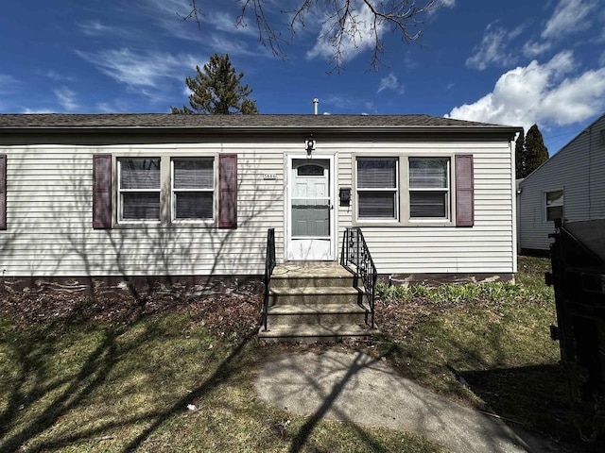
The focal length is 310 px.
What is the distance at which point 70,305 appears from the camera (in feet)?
19.0

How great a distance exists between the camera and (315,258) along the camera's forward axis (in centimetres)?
659

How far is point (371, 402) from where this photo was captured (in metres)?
2.99

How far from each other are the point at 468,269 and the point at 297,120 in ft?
16.7

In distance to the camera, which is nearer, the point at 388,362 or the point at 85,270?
the point at 388,362

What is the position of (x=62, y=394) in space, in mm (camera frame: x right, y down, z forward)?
(-2466, 1727, 3229)

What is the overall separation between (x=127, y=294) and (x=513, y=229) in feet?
26.8

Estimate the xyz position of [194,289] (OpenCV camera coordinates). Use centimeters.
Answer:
(-221, 128, 641)

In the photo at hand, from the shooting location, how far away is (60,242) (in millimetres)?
6320

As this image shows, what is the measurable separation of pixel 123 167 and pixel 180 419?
17.7ft

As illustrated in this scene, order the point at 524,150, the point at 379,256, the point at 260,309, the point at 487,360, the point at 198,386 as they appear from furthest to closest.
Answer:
1. the point at 524,150
2. the point at 379,256
3. the point at 260,309
4. the point at 487,360
5. the point at 198,386

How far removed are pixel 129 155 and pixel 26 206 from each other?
226 centimetres

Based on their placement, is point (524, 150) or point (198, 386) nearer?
point (198, 386)

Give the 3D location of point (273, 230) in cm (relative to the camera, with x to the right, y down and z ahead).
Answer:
(-58, 9, 627)

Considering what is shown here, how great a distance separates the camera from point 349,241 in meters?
6.46

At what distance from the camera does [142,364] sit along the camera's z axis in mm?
3816

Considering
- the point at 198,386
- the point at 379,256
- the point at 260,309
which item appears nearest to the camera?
the point at 198,386

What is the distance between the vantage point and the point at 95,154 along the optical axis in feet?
20.9

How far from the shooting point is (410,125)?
260 inches

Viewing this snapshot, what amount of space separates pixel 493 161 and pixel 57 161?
898 centimetres

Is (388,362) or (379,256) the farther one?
(379,256)

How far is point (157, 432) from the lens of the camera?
2.57 m

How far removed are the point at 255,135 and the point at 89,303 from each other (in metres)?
4.56
